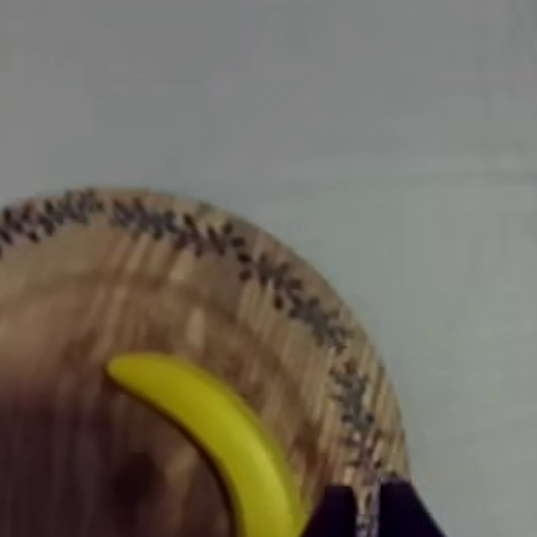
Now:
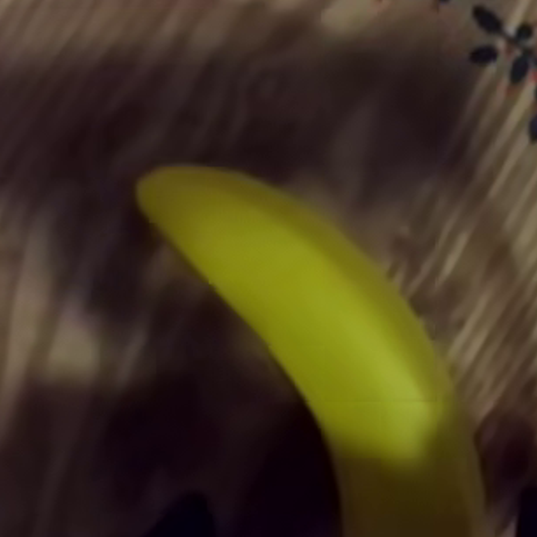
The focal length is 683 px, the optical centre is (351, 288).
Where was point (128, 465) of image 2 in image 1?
[123, 502]
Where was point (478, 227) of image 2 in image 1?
[262, 355]
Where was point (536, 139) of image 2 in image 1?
[279, 308]
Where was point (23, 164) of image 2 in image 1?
[45, 367]
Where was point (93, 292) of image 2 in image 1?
[91, 421]
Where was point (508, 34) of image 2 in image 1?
[255, 261]
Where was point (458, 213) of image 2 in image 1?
[251, 351]
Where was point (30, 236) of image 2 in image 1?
[55, 401]
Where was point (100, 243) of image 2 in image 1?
[90, 397]
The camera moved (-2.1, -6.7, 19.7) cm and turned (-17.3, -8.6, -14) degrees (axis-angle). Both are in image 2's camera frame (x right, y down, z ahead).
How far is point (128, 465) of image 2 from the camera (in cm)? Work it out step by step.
Same point in image 1: (123, 502)
Lens distortion: too large to triangulate
Depth ≈ 17.3 cm
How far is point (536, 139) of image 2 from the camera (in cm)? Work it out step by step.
Same point in image 1: (279, 308)
Lens distortion: too large to triangulate
Depth ≈ 17.6 cm
